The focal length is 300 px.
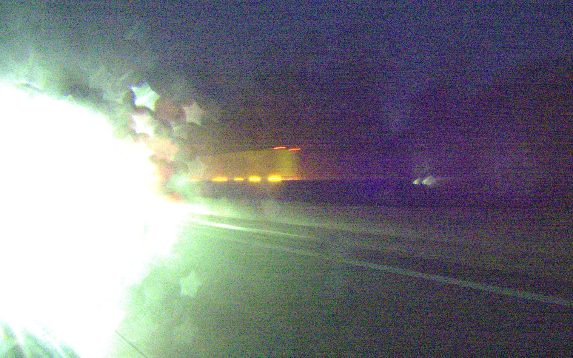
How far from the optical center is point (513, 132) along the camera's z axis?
27.8 meters

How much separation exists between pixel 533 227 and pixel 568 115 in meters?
29.2

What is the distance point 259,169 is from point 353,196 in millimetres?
23650

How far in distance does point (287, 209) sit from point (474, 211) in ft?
14.3

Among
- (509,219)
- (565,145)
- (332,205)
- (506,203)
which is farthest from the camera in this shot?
(565,145)

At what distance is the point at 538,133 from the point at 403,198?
2861cm

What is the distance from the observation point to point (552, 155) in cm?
2629

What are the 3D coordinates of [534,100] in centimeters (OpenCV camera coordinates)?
(2258, -671, 2660)

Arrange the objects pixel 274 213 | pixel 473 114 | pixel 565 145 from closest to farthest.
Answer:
pixel 274 213
pixel 565 145
pixel 473 114

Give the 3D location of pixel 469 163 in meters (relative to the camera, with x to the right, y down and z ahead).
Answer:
(18.88, -1.46, 30.04)

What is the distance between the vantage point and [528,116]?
26545 mm

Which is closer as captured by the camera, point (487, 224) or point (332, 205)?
point (487, 224)

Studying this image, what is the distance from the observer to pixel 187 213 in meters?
11.5

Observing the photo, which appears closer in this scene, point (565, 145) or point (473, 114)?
point (565, 145)

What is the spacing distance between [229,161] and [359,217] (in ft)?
96.0

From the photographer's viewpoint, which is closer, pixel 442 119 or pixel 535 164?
pixel 535 164

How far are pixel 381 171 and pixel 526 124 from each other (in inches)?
557

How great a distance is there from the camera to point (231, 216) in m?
9.72

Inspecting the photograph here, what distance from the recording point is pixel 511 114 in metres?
27.1

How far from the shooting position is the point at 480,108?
27.9m

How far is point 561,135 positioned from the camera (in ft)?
83.5

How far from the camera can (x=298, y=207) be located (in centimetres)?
796

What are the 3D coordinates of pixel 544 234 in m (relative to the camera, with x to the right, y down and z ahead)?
(4.09, 0.86, 4.64)
